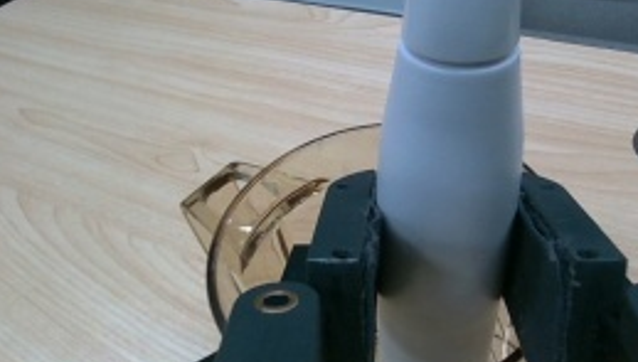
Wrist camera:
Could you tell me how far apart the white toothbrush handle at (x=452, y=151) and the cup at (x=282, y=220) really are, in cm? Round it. 6 centimeters
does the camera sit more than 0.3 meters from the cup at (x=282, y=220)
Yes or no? No
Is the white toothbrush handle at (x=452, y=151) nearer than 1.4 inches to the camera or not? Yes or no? No
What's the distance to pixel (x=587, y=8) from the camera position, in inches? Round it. 55 inches
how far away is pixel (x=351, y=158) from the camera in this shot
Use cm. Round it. 14 centimeters
